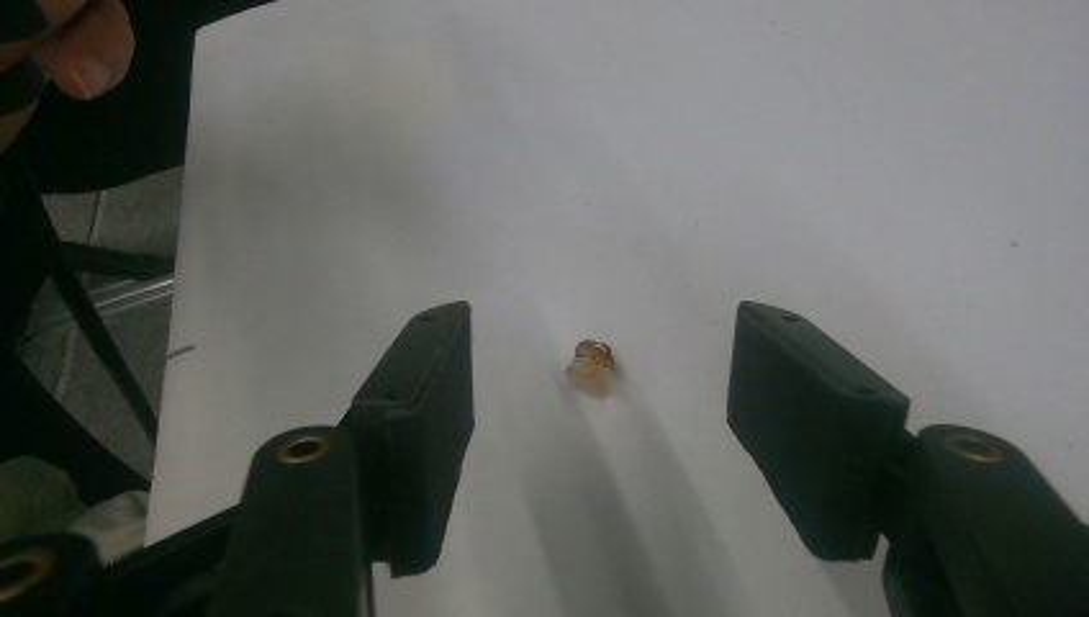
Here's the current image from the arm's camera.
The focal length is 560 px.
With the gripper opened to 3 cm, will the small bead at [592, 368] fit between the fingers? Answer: yes
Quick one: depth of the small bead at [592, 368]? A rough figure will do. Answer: I'd estimate 14 cm.
